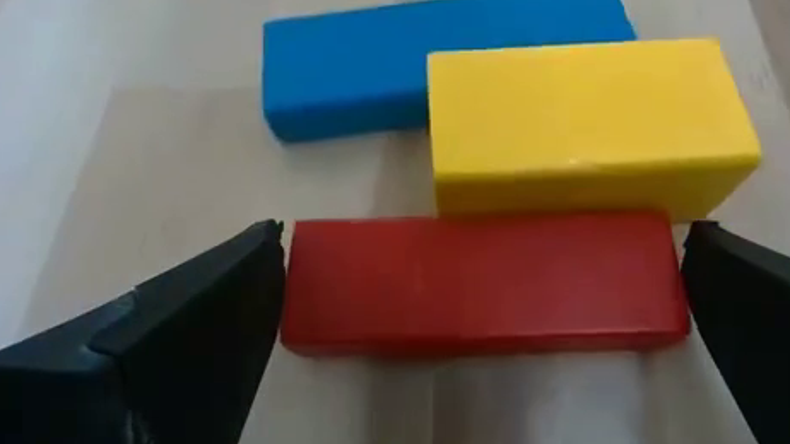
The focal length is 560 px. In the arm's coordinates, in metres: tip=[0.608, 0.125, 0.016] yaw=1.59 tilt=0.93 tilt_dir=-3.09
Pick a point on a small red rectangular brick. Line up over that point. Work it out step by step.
Small red rectangular brick: at (483, 284)
Where the gripper would land: (488, 245)
Gap right in the picture ≈ -0.001 m
Gap up in the picture ≈ -0.009 m
Picture right, in the arm's axes = (cos(yaw), sin(yaw)) = (cos(1.59), sin(1.59)) = (-0.019, 1.000)
Picture up, in the arm's axes = (-sin(yaw), cos(yaw)) = (-1.000, -0.019)
Move = gap right * picture right + gap up * picture up = -0.001 * (-0.019, 1.000) + (-0.009) * (-1.000, -0.019) = (0.009, -0.001) m
New position = tip + move = (0.608, 0.125) + (0.009, -0.001) = (0.617, 0.124) m
Length of the move = sqrt(0.009^2 + (-0.001)^2) = 0.009 m
Already lined up (within 0.02 m)? 0.009 < 0.02, so yes
